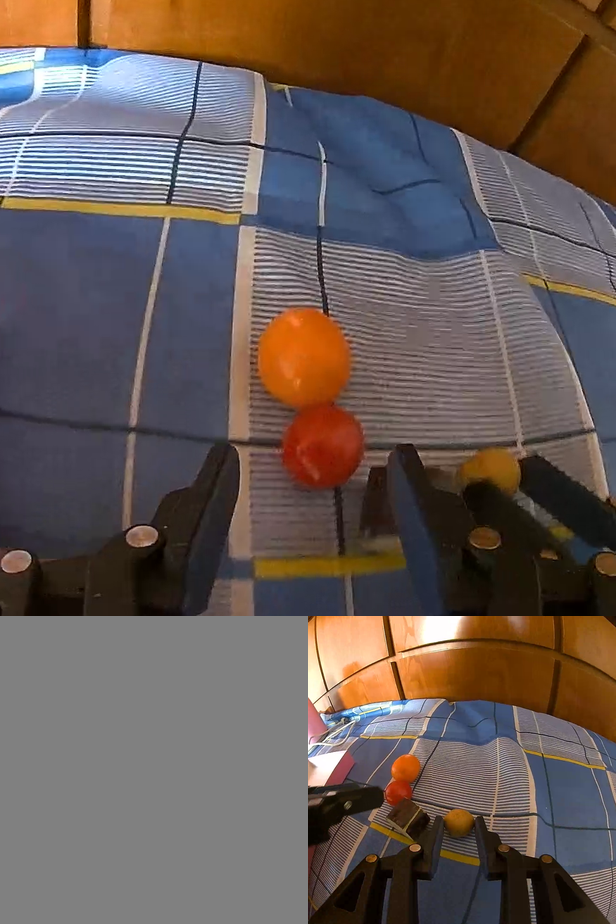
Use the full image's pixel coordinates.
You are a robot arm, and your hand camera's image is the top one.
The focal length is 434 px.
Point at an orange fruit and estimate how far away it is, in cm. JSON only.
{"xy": [304, 354], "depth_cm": 15.4}
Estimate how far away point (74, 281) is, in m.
0.167
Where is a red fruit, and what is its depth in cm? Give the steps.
Location: (322, 444)
Endpoints: (298, 484), (348, 410)
Span in the image = sqrt((348 - 298)^2 + (484 - 410)^2) = 89 px
Actual span: about 3.1 cm
Depth = focal length * actual span / span in the image = 434 * 3.1 / 89 = 15.1 cm
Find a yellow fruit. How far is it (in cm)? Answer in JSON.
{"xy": [491, 469], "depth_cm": 15.7}
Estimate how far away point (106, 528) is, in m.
0.125
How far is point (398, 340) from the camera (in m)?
0.199
